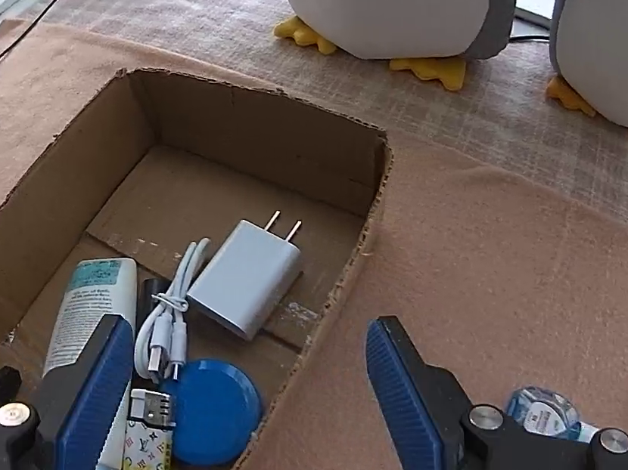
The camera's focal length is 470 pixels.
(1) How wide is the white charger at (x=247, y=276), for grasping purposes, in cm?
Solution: About 3.7 cm.
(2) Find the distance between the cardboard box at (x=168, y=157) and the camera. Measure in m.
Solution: About 0.294 m.
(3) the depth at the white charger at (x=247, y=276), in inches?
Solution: About 8.3 in.
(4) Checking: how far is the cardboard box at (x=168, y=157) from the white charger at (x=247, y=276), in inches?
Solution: About 4.6 in.
